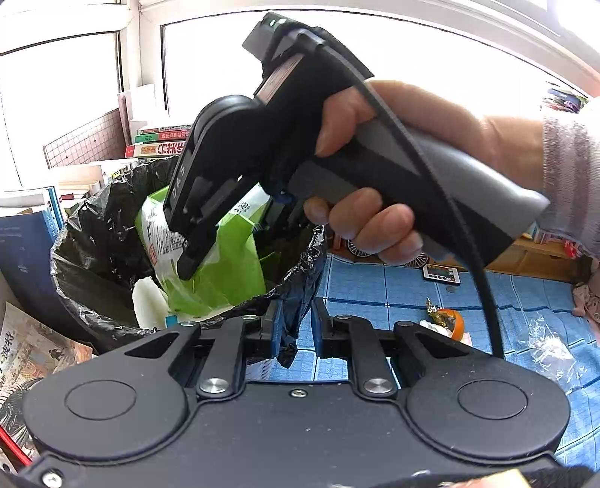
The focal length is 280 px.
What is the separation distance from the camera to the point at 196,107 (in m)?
0.714

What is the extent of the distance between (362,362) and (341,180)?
7.8cm

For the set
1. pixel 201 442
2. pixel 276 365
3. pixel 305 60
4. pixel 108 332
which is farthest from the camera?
pixel 276 365

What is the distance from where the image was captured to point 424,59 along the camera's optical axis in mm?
556

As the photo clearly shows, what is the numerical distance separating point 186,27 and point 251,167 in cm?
73.5

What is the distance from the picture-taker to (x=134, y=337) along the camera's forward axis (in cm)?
13.5

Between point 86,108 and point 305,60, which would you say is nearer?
point 305,60

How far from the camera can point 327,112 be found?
0.362 feet

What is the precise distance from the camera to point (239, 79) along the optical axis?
662 millimetres

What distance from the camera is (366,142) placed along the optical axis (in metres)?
0.109

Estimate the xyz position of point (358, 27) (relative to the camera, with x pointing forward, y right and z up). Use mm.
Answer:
(539, 149, 519)

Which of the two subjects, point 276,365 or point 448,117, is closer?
point 448,117

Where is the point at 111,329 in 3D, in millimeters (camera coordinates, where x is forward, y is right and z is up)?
(135, -113, -56)

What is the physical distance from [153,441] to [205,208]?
12.7cm

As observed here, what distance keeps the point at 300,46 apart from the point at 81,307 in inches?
7.93

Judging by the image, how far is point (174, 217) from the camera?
14.8 cm

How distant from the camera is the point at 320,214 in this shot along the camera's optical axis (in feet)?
0.435

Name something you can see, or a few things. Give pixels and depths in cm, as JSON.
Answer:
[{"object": "black liner", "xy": [290, 301], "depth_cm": 17.3}, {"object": "blue mat", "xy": [375, 285], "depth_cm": 50.0}, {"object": "small remote", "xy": [441, 273], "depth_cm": 52.1}]
